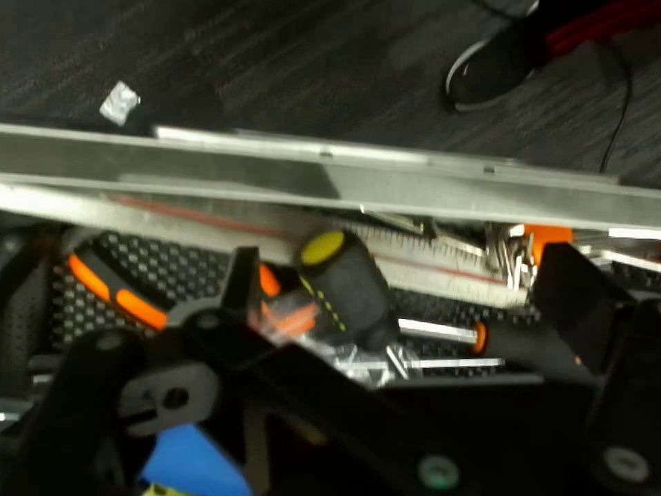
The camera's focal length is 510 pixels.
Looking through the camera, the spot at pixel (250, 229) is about 9.7 in away.
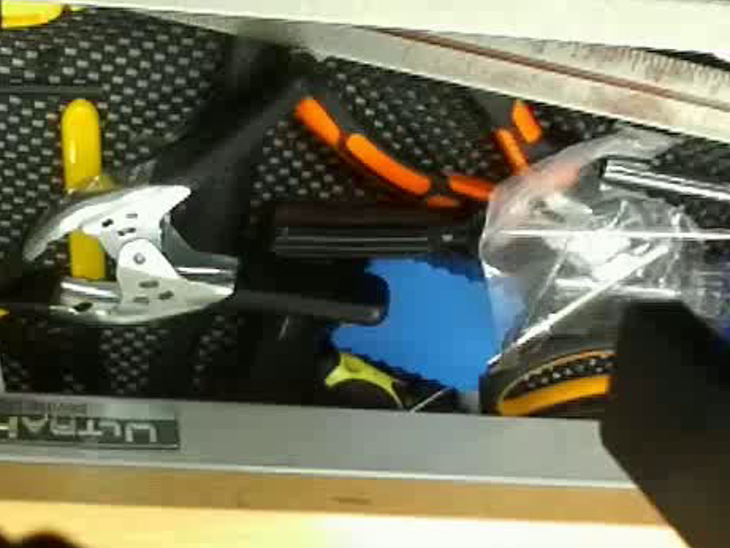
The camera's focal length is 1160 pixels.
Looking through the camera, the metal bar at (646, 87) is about 19.2 in away.
